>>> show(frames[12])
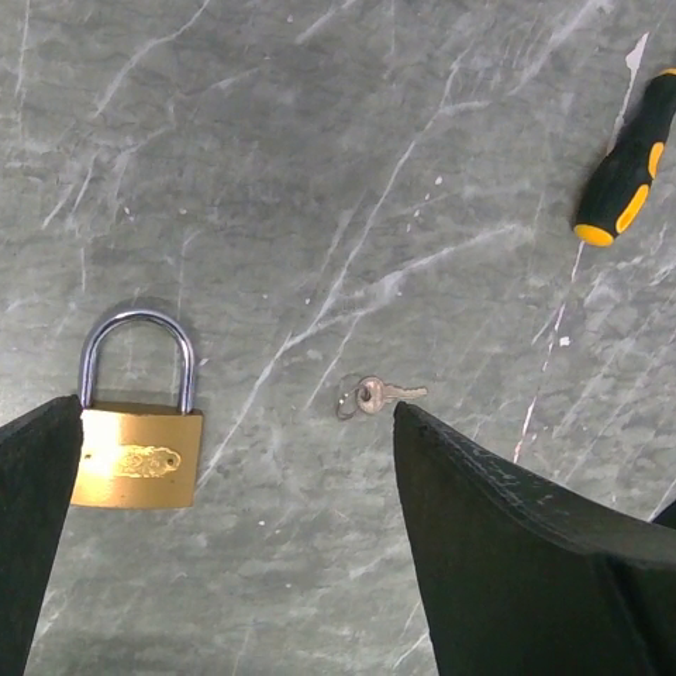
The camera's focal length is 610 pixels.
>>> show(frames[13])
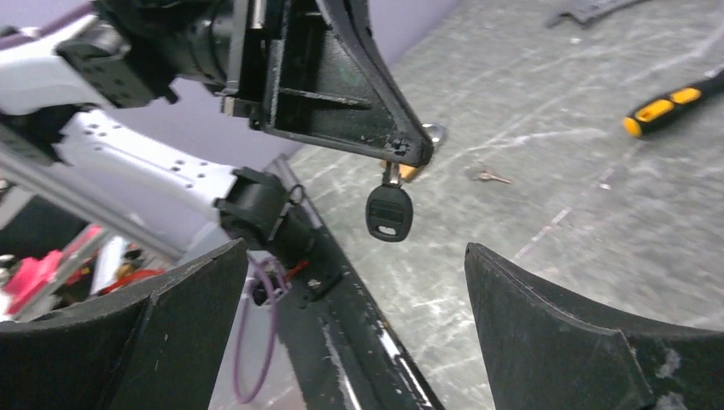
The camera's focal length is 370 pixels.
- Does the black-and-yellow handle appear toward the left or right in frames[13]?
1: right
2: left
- 1
